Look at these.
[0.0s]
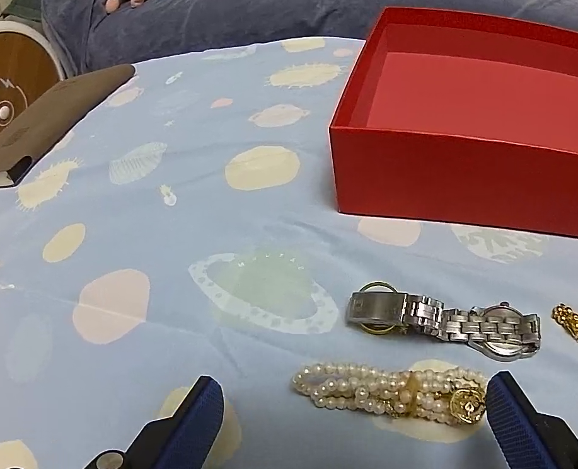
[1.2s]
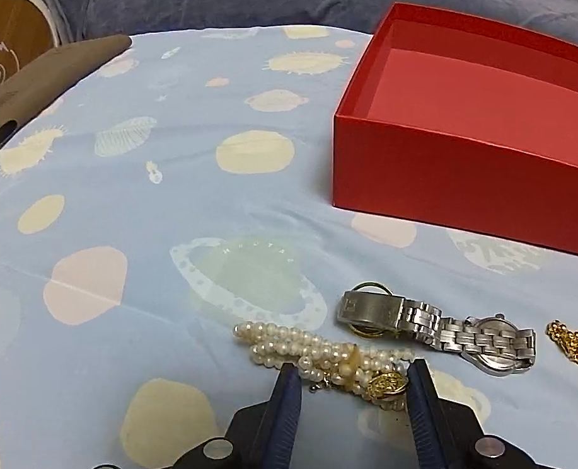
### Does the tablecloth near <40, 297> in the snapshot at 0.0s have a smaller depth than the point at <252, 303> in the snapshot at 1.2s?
No.

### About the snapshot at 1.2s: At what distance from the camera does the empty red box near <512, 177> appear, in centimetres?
14

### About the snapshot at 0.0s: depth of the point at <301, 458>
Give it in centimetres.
11

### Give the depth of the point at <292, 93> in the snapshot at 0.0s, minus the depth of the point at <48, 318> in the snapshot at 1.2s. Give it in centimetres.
15

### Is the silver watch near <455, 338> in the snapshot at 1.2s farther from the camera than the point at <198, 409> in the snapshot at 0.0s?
Yes.

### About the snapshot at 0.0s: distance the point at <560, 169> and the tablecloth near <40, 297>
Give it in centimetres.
27

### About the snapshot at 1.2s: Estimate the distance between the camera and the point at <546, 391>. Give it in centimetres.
11

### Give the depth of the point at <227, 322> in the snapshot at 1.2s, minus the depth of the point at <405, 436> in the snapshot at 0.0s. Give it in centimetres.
3

